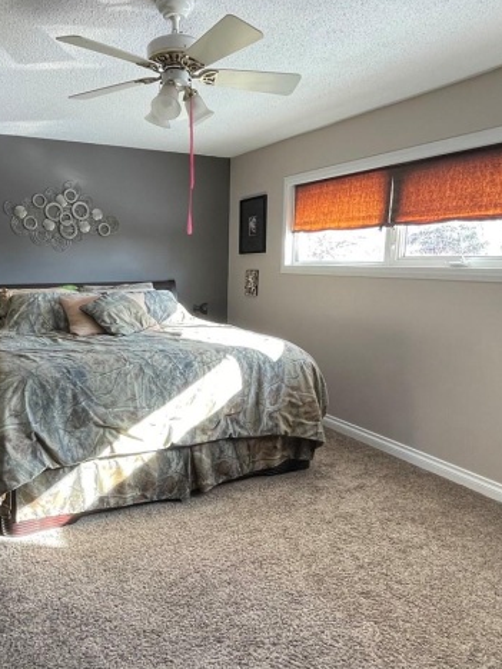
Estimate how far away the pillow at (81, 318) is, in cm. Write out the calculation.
Endpoints: (81, 293), (81, 336)
Real span: about 31.0 cm
Apparent span = 336 - 293 = 43 px
Focal length: about 490 px
Depth = focal length * real span / apparent span = 490 * 31.0 / 43 = 353.3 cm
